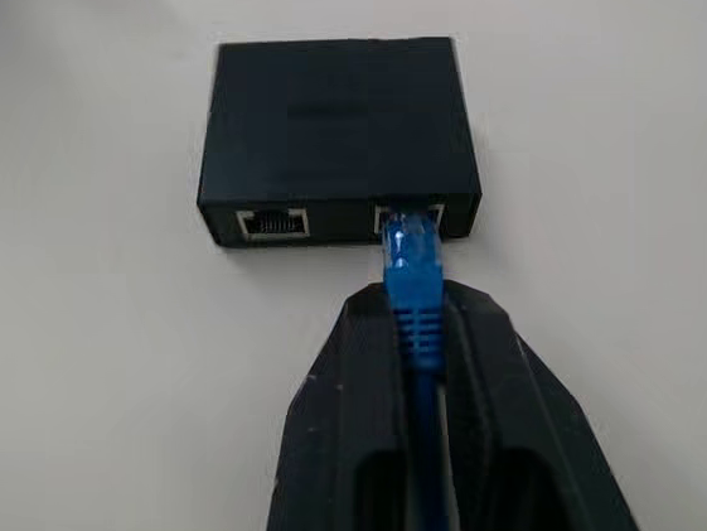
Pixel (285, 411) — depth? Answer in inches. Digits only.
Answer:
3.6
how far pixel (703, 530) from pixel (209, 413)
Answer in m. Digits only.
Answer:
0.088
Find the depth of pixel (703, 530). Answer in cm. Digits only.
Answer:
8.4
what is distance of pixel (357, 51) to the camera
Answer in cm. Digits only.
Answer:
10.8
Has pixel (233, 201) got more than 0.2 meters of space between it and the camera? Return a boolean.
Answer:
false
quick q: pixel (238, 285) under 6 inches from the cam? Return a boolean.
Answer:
true
